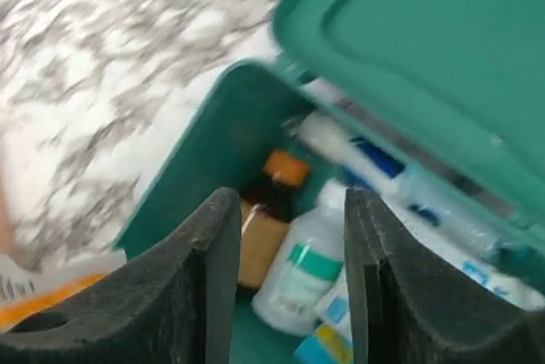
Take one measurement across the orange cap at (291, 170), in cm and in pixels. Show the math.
Physical size ≈ 2.7 cm
Edge pixels: (269, 160), (305, 177)
Size in the image = √((305 − 269)² + (177 − 160)²) = 40 px
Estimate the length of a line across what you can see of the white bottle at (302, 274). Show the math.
Physical size ≈ 9.8 cm
Edge pixels: (276, 328), (345, 189)
Size in the image = √((345 − 276)² + (328 − 189)²) = 155 px
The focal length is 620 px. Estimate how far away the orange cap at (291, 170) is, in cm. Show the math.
Distance from the camera = focal length × physical size / size in the image = 620 × 2.7 / 40 = 41.9 cm
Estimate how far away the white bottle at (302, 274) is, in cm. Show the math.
Distance from the camera = focal length × physical size / size in the image = 620 × 9.8 / 155 = 39.2 cm
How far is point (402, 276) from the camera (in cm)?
9.1
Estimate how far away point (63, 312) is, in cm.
7.8
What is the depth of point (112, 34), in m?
0.540
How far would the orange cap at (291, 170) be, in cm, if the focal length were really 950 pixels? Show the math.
Distance from the camera = focal length × physical size / size in the image = 950 × 2.7 / 40 = 64.1 cm
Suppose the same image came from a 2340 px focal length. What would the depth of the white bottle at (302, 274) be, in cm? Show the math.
Distance from the camera = focal length × physical size / size in the image = 2340 × 9.8 / 155 = 147.9 cm
